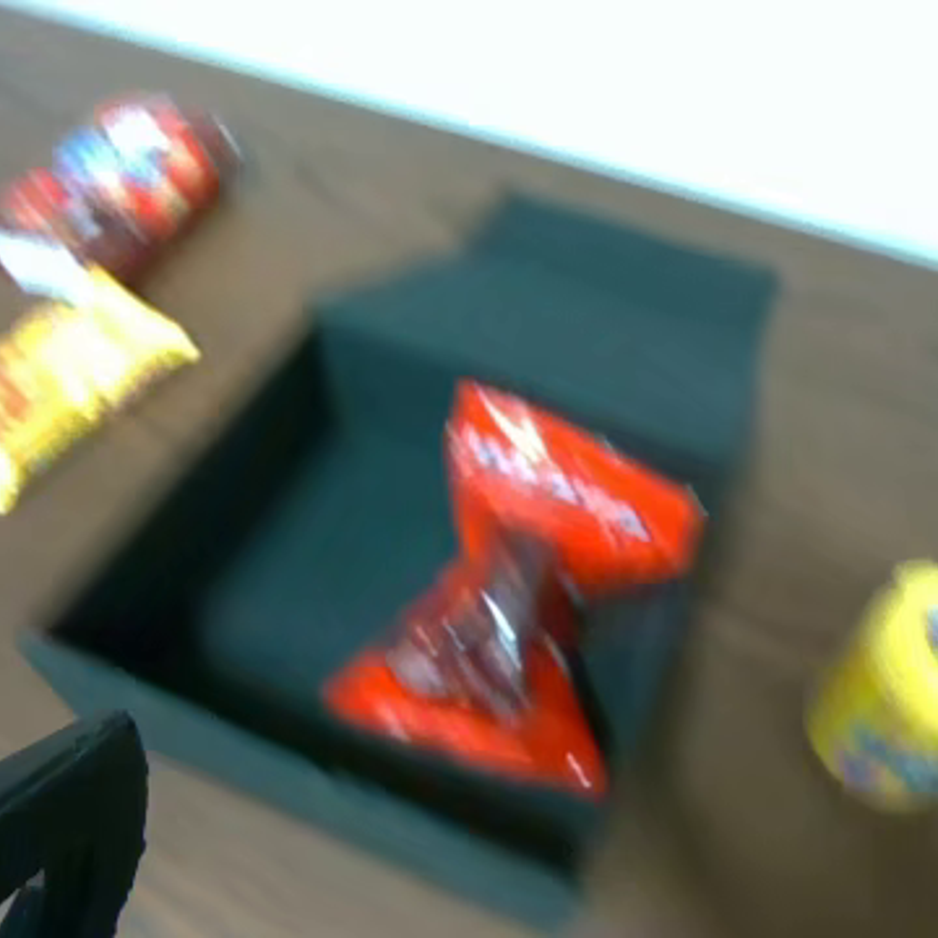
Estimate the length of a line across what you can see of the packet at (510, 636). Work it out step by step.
True size ≈ 13.8 cm
Edges: (457, 758), (597, 441)
Size in pixels = √((597 - 457)² + (758 - 441)²) = 347 px
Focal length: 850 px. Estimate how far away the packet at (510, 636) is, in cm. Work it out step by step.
Depth = focal length · true size / size in pixels = 850 · 13.8 / 347 = 33.8 cm
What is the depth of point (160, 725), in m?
0.287
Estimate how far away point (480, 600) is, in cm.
32.5
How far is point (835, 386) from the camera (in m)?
0.488
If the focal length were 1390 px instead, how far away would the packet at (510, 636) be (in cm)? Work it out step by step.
Depth = focal length · true size / size in pixels = 1390 · 13.8 / 347 = 55.3 cm
